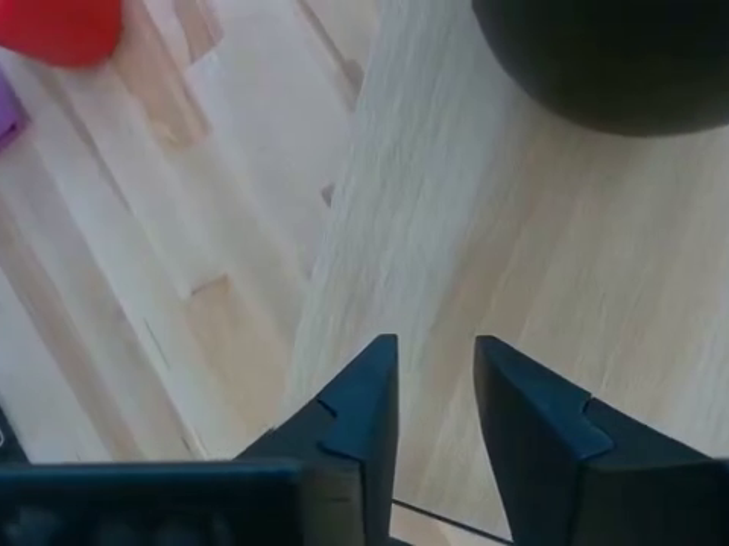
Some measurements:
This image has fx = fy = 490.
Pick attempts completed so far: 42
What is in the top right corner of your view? It's a dark, rounded object that is only partly in view.
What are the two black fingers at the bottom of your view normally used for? Gripping and holding objects.
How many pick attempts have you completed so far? 42 pick attempts.
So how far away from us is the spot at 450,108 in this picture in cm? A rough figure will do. 17 centimeters
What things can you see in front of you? I can see a dark rounded object, part of a red object, a bit of something purple, wooden surfaces and my black gripper fingers.
